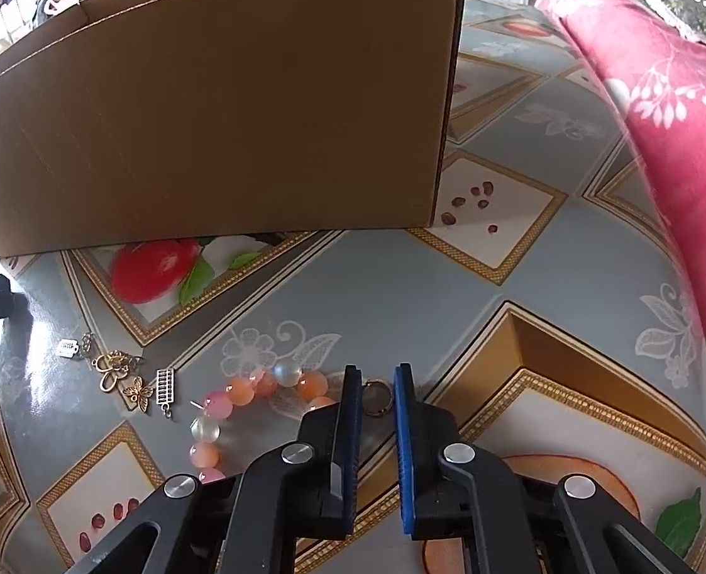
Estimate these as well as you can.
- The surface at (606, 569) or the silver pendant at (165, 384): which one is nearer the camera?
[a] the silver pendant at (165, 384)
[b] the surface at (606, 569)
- b
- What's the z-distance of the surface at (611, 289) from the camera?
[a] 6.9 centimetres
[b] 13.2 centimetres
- b
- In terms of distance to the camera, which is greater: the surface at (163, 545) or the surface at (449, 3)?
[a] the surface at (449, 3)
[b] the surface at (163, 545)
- a
